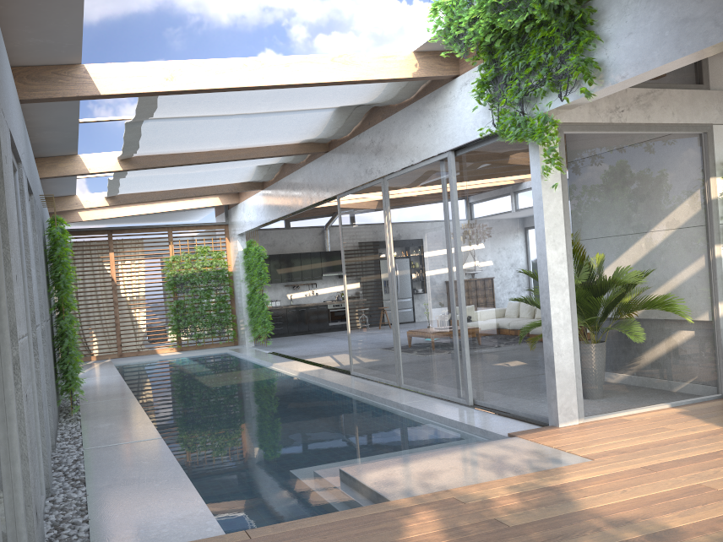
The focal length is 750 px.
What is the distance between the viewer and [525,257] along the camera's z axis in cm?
693

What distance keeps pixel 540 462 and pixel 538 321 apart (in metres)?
1.73

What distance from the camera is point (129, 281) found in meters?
18.7

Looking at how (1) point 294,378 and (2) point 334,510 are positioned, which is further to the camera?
(1) point 294,378

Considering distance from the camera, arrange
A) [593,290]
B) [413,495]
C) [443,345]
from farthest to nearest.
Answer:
[443,345], [593,290], [413,495]

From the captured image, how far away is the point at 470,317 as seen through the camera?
7.96 metres

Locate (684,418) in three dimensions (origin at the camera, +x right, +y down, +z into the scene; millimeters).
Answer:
(2798, 1276, 6402)

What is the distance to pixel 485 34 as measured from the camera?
635cm

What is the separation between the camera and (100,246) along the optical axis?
1849 cm

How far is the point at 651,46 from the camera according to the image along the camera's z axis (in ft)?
16.9

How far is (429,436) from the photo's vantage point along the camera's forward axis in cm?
689

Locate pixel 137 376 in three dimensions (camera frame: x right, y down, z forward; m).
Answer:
(-4.23, 1.99, 14.17)

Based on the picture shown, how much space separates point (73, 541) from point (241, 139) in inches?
259

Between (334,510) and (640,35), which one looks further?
(640,35)

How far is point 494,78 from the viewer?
22.5 ft

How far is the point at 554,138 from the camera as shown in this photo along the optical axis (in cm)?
594

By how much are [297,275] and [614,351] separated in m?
14.9

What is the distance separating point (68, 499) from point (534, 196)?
14.6 feet

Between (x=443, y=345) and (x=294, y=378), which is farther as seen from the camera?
(x=294, y=378)

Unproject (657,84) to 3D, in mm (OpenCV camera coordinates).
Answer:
(2763, -1745, 6989)

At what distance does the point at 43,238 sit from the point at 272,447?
14.3 ft

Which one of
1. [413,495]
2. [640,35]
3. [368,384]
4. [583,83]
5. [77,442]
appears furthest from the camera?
[368,384]

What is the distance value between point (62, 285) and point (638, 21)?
6.84 m
